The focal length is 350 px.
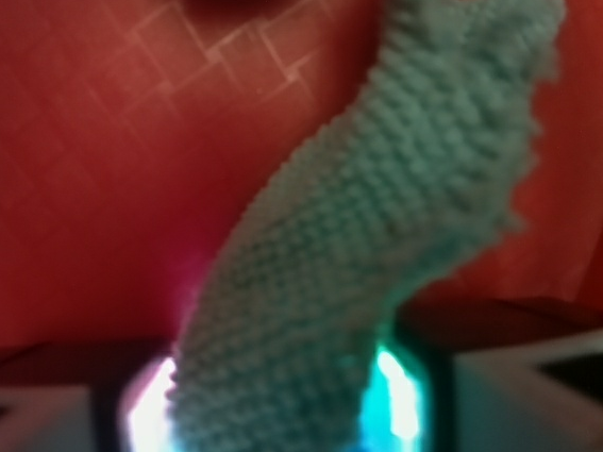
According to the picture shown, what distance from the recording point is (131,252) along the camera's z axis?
0.182 feet

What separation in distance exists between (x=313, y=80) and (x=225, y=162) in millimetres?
18

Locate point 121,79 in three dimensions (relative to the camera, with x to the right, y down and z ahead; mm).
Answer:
(-26, -22, 49)

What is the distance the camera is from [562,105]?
0.197ft

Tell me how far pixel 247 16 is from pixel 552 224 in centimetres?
6.4

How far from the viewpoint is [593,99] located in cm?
6.1

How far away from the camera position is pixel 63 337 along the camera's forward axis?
57mm

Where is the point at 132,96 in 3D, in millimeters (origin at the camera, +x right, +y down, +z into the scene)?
(-25, -19, 50)

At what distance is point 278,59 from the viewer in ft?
0.173

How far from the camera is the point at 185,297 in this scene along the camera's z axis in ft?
0.192

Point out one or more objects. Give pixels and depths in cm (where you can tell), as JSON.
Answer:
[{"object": "red tray", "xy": [76, 168], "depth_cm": 5.1}, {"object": "cloth", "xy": [406, 189]}]

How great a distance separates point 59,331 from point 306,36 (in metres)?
0.064

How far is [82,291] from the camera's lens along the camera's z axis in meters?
0.056

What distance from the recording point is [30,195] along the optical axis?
5.1cm
